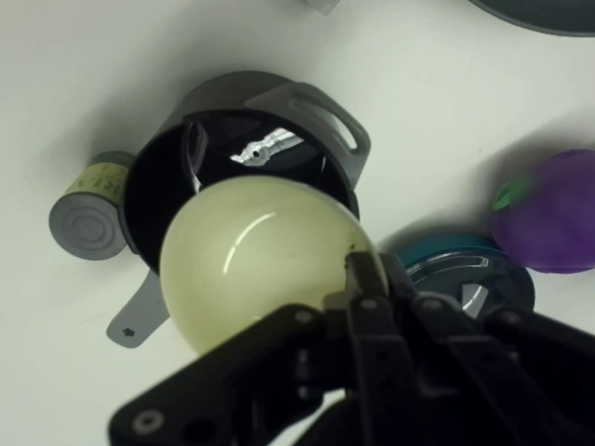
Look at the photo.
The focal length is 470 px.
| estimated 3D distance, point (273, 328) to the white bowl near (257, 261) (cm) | 4.3 |
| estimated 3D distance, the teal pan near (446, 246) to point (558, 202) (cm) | 7.3 |
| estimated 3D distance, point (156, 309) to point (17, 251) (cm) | 13.4 |
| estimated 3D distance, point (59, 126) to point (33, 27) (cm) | 5.7 |
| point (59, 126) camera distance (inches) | 11.3 |
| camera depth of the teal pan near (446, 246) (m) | 0.321 |
